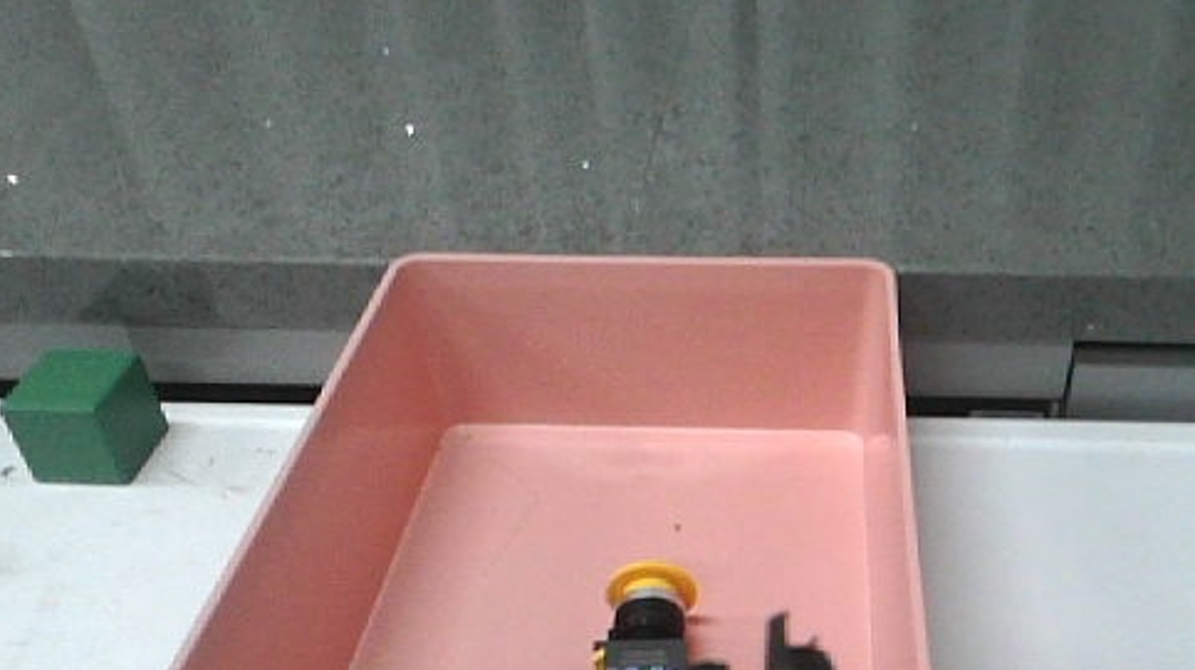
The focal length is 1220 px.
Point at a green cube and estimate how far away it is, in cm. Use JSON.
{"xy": [82, 416], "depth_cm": 58.2}
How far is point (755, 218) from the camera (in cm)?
62.9
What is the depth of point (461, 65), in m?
0.792
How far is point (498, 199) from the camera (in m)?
0.646
